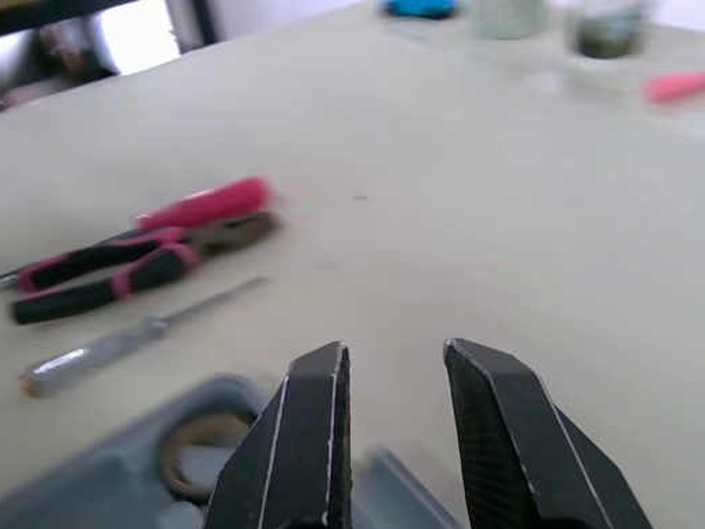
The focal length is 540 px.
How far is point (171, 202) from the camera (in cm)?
38.4
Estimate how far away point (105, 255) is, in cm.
32.8
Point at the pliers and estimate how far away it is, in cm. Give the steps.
Position in the image: (158, 258)
Endpoints: (12, 303), (271, 218)
Apparent size = sqrt((271 - 12)**2 + (303 - 218)**2) = 273 px
Physical size ~ 16.0 cm
Distance from the camera = focal length * physical size / apparent size = 540 * 16.0 / 273 = 31.6 cm
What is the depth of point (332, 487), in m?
0.061
